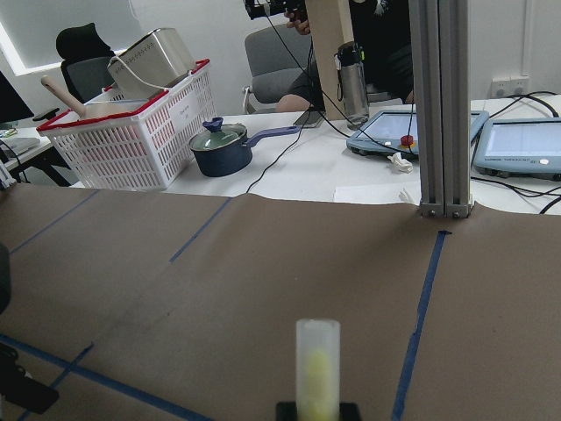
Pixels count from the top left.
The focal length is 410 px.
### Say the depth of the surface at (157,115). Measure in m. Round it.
1.08 m

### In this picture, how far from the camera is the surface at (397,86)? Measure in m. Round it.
1.44 m

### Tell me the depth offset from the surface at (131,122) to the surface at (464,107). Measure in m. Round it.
-0.52 m

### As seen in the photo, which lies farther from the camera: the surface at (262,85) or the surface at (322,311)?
The surface at (262,85)

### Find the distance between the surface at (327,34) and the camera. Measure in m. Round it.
1.13 m

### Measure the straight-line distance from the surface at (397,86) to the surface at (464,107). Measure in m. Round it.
1.03 m

